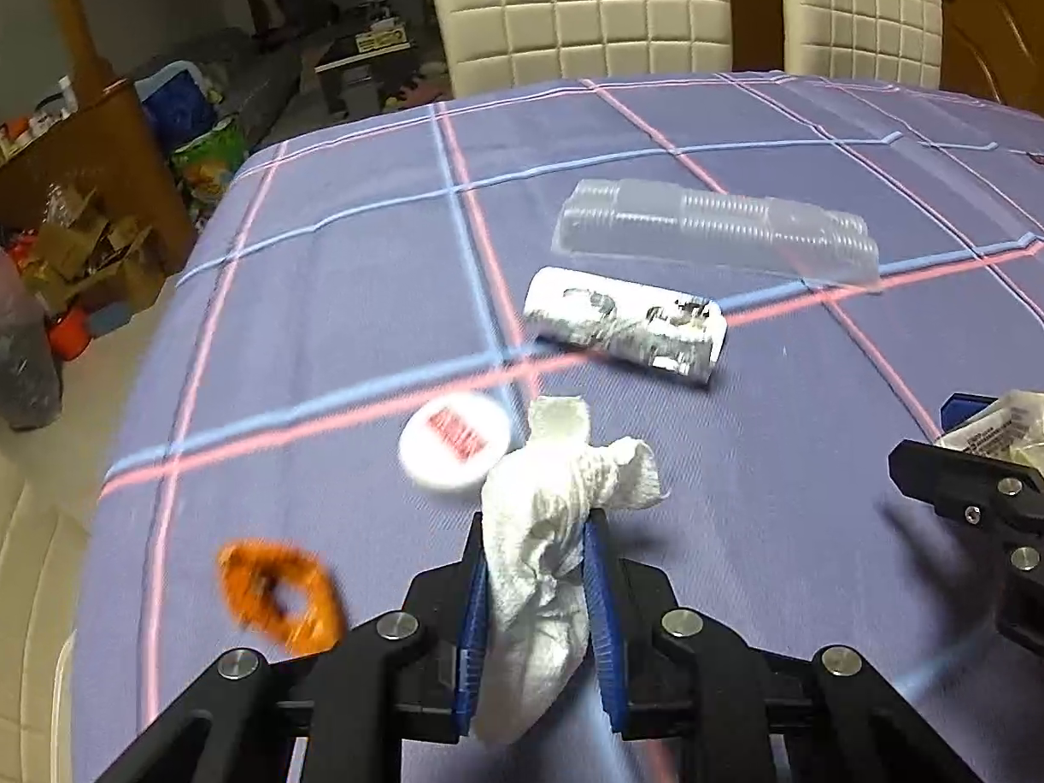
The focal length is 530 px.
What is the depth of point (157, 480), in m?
0.184
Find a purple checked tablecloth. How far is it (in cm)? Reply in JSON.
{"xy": [334, 290], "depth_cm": 25.7}
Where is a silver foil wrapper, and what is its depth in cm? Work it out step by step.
Position in the image: (624, 324)
Edges: (527, 289), (722, 350)
Size in pixels = sqrt((722 - 527)^2 + (350 - 289)^2) = 204 px
True size ≈ 7.8 cm
Distance from the camera = focal length * true size / size in pixels = 530 * 7.8 / 204 = 20.3 cm
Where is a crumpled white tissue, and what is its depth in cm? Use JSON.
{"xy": [538, 556], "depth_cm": 10.6}
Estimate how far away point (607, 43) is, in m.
0.563
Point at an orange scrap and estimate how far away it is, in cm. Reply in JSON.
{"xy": [278, 595], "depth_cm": 14.9}
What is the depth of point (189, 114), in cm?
182.7
